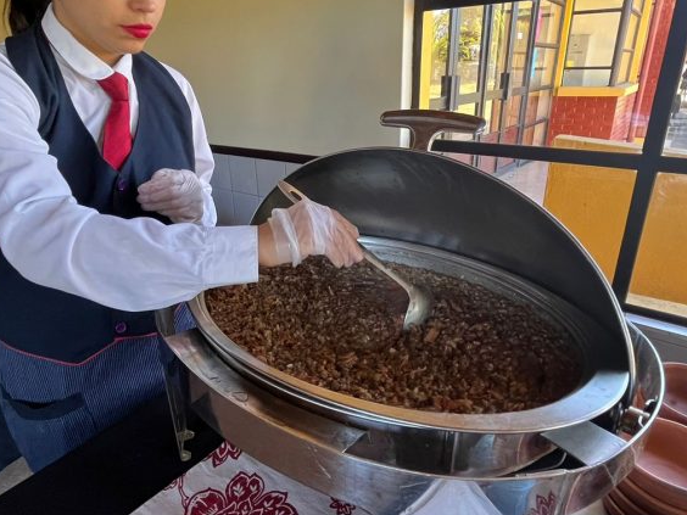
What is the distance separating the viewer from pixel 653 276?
1.69m

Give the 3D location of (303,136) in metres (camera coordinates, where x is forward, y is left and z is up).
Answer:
(2.22, 0.19, 0.59)

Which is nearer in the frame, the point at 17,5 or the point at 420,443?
the point at 420,443

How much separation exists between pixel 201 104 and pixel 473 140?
1.56 meters

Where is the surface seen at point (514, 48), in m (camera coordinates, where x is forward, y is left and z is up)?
(2.52, -0.94, 1.16)

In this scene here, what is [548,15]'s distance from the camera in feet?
7.29

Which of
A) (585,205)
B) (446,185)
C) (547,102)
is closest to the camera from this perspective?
(446,185)

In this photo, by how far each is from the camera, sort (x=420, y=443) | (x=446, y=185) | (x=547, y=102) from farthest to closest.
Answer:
(x=547, y=102), (x=446, y=185), (x=420, y=443)

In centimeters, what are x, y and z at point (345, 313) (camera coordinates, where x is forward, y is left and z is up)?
(89, 0, -11)

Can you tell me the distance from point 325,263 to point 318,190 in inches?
6.8

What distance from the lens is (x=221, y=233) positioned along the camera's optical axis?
0.64 m

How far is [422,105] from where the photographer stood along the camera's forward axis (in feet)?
6.55

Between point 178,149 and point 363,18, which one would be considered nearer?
point 178,149

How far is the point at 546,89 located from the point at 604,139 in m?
0.86

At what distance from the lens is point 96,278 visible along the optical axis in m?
0.60

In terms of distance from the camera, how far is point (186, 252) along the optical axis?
0.61 m

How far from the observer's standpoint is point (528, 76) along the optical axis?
8.61 feet

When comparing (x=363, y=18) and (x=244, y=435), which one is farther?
(x=363, y=18)

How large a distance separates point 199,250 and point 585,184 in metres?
1.62

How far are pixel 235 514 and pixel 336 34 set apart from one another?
1846mm

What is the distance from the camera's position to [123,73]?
0.90 metres

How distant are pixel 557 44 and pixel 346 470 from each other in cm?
232

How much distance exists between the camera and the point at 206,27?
241 cm
